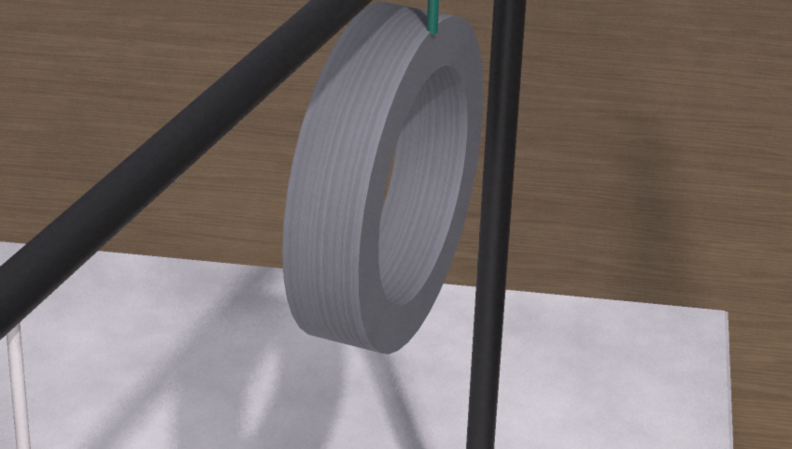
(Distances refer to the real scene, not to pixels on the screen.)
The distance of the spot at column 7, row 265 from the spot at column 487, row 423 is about 36 centimetres.
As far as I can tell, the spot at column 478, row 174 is 282 centimetres from the camera.
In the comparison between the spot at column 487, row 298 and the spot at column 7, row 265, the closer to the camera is the spot at column 7, row 265.
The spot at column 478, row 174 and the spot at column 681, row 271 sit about 37 centimetres from each other.
